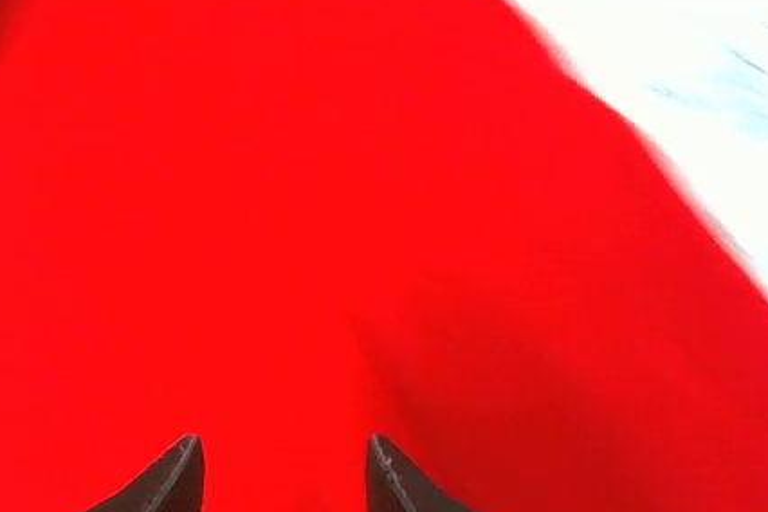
Relative to the end effector, the red cloth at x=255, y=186 falls on the left.
Judging by eye, the red cloth is 24.3 cm from the camera.
